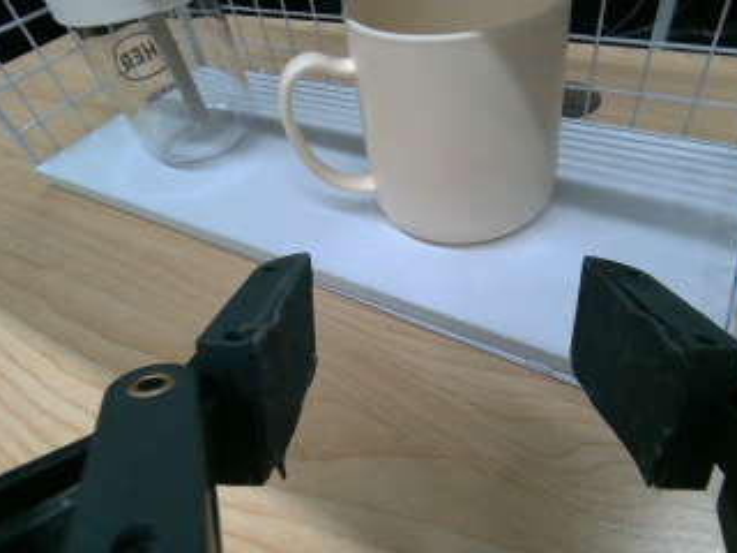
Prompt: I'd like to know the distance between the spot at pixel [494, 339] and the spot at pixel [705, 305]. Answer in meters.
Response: I get 0.079 m.

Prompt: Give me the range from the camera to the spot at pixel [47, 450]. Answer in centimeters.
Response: 20.7 cm or so.

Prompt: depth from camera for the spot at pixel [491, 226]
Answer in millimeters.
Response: I'd say 207 mm.

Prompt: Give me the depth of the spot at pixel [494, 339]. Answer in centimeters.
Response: Approximately 18.8 cm.

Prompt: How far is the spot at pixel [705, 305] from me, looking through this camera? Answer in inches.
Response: It's roughly 6.9 in from the lens.

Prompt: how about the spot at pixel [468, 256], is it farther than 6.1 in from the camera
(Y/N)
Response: Y

